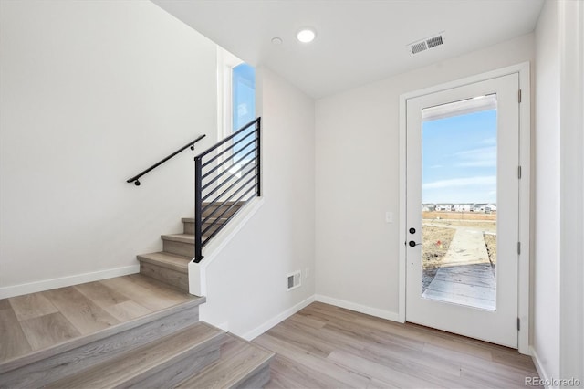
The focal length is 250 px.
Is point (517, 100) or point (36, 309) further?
point (517, 100)

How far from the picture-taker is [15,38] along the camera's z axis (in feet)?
6.82

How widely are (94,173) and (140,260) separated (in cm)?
100

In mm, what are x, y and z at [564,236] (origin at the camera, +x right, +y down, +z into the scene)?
(1503, 229, 1368)

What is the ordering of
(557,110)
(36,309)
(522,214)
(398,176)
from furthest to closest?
(398,176), (522,214), (36,309), (557,110)

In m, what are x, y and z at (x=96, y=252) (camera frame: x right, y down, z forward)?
(-1.95, 0.58, 2.47)

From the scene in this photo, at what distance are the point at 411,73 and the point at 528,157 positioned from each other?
138cm

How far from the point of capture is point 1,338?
1.39 meters

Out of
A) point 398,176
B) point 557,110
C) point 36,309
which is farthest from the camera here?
point 398,176

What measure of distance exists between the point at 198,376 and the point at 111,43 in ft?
10.5

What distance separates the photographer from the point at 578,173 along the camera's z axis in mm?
1303

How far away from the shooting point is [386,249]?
2824 mm

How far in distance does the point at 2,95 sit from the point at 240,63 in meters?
2.91

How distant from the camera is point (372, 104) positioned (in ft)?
9.69

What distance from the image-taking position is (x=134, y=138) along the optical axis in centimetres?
277

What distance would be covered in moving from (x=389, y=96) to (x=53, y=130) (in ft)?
11.1

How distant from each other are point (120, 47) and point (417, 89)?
3.23m

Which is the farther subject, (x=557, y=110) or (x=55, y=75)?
(x=55, y=75)

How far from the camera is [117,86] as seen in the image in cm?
263

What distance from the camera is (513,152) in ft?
7.12

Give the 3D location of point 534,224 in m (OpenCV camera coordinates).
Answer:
(2.01, 0.25, 2.06)

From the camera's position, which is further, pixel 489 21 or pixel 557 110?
pixel 489 21

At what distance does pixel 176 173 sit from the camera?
3174mm
